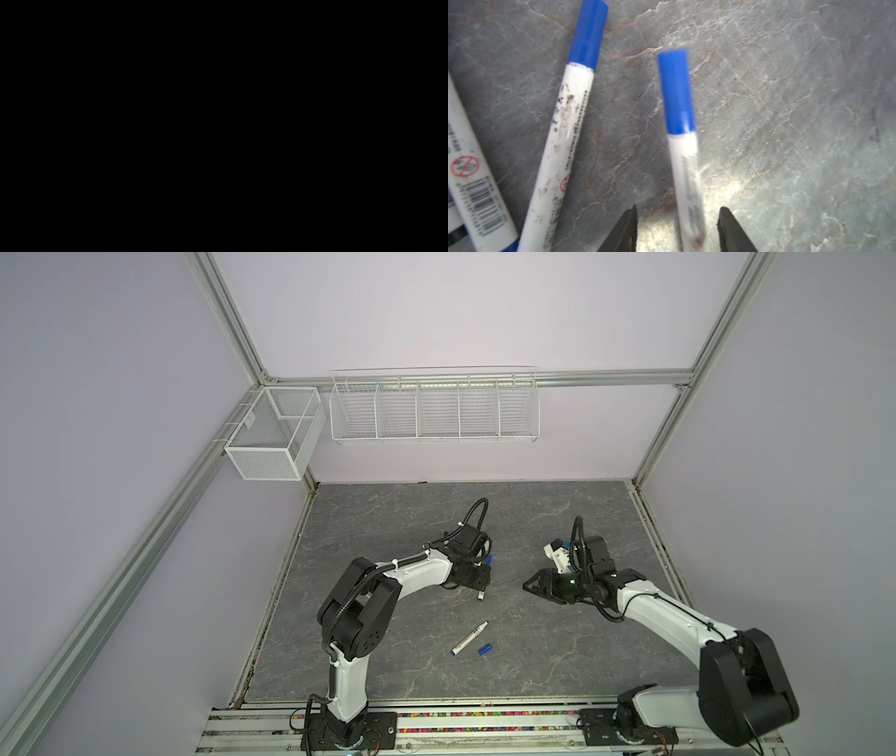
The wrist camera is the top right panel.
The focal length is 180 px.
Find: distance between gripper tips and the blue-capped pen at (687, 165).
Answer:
around 3 centimetres
